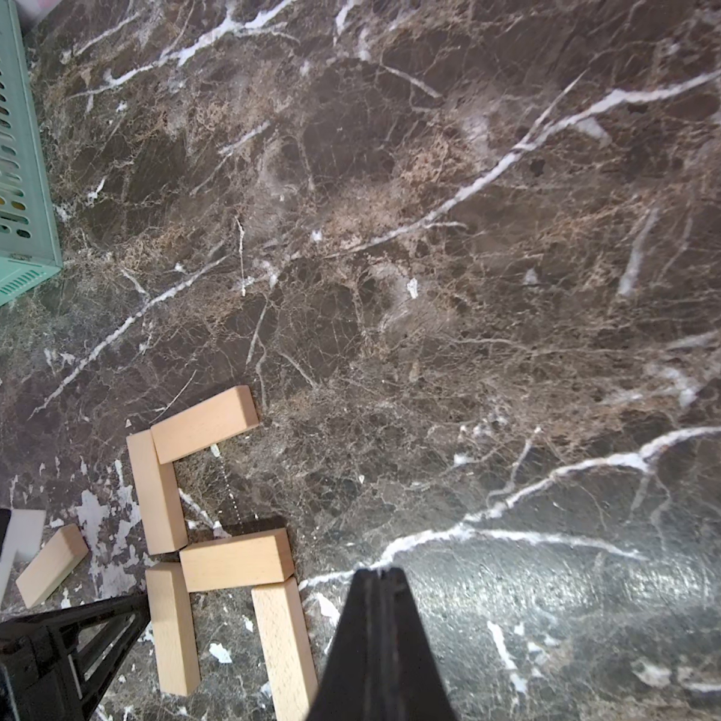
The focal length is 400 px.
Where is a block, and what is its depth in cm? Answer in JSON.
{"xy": [222, 416], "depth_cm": 28.9}
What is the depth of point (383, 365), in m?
0.257
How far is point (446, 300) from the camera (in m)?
0.241
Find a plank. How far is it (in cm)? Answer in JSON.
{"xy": [278, 596], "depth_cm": 27.4}
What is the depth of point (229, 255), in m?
0.300
